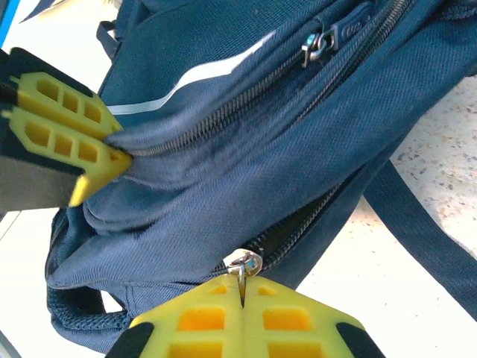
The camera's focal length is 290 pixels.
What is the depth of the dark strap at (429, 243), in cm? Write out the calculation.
True size ≈ 2.3 cm
Endpoints: (414, 257), (443, 232)
Size in the image = √((443 - 414)² + (257 - 232)²) = 38 px
Distance = focal length × true size / size in the image = 290 × 2.3 / 38 = 17.6 cm
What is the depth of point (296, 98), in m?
0.096
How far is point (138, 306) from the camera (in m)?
0.132
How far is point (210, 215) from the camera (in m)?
0.094
